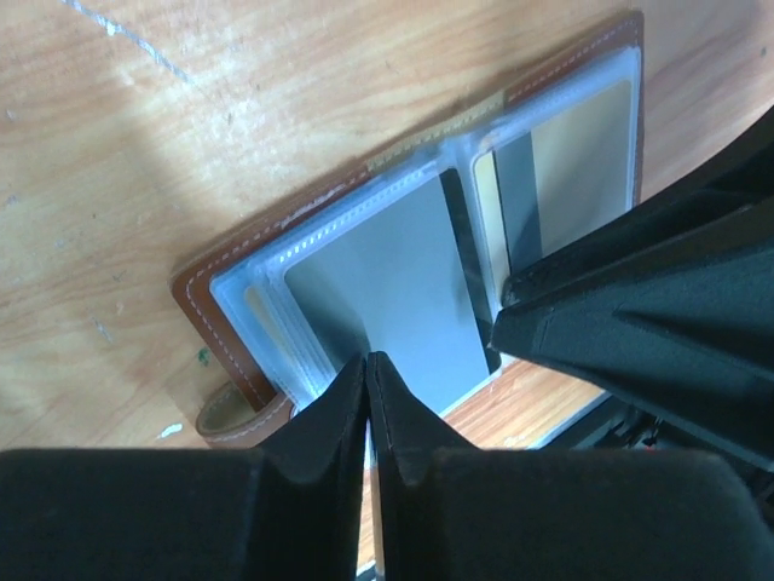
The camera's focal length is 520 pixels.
1. Would pulling the tan card at 575,164 to the left bring it closer to the centre of the photo?
yes
2. Should a rope on the tan card at 575,164 be pulled leftwards to centre it in the frame?
yes
3. Reading the photo row by row from the top, which of the grey card at 400,285 or the tan card at 575,164 would you reach first?
the tan card
